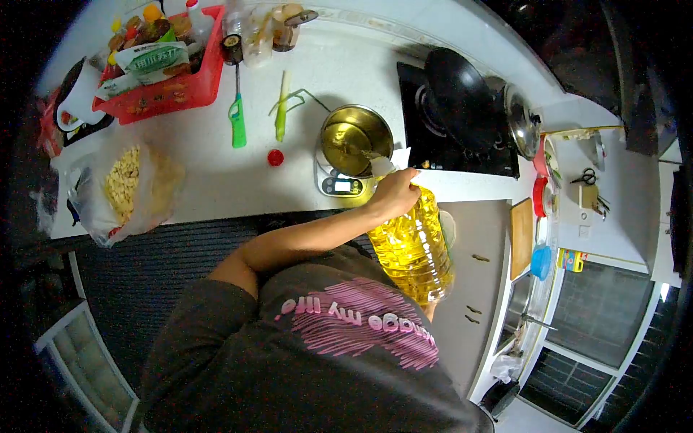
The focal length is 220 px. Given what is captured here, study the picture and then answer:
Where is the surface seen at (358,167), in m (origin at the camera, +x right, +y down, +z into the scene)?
(0.023, -0.144, 0.592)

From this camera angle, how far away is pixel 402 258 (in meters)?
0.46

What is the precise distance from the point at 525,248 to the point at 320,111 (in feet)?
4.12

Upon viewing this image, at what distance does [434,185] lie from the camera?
28.74 inches

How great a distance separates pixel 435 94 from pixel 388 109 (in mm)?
202

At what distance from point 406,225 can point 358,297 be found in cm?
23.7

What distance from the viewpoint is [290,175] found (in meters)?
0.55

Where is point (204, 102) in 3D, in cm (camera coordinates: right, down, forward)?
(-38.9, -31.5, 43.4)

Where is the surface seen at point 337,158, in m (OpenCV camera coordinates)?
(-0.034, -0.165, 0.573)

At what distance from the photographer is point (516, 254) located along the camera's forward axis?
0.95 meters

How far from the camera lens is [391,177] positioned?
13.01 inches

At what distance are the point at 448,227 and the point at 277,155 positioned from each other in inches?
44.01

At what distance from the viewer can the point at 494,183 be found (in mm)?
841

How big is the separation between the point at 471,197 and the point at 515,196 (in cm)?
39.8

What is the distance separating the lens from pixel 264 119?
1.684ft

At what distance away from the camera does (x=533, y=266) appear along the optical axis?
1.05m

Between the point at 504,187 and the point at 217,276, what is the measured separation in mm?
1139

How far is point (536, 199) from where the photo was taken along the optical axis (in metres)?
1.03
